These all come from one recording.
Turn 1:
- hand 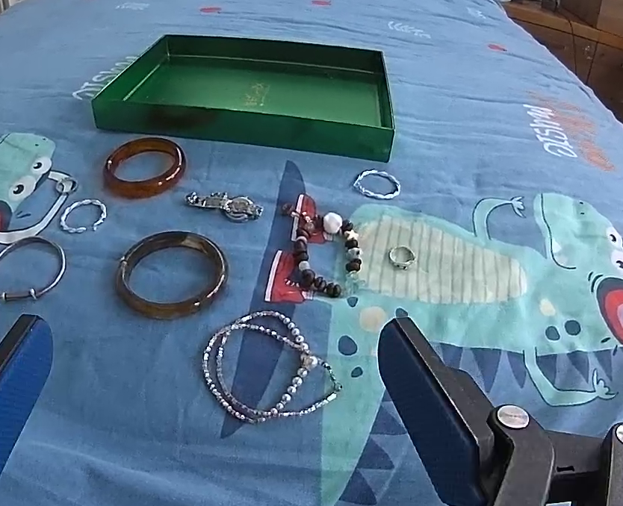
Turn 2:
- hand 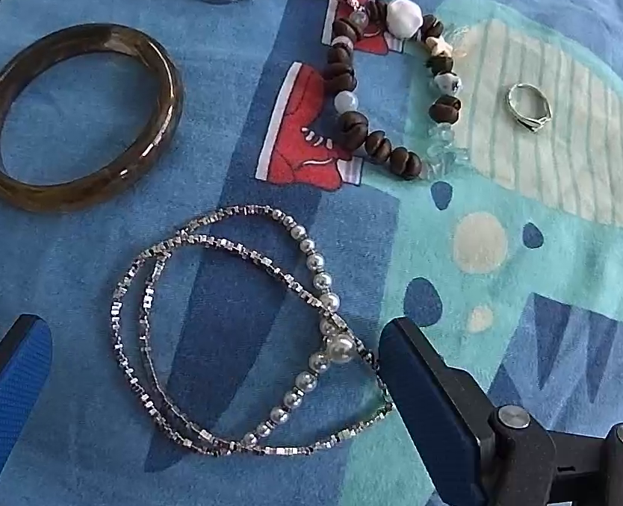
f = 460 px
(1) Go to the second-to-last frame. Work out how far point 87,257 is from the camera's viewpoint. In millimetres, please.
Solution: 313 mm
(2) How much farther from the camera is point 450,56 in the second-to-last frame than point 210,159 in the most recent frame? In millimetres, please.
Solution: 562 mm
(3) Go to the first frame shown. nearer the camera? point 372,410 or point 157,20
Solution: point 372,410
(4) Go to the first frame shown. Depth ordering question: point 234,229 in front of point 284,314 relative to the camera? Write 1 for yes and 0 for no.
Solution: 0
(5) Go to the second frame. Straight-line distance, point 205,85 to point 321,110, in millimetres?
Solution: 40 mm
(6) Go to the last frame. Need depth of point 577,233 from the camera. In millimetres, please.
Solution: 141 mm
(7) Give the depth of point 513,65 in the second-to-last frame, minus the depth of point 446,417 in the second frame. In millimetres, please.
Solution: 630 mm
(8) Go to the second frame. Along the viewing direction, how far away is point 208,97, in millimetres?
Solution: 142 mm
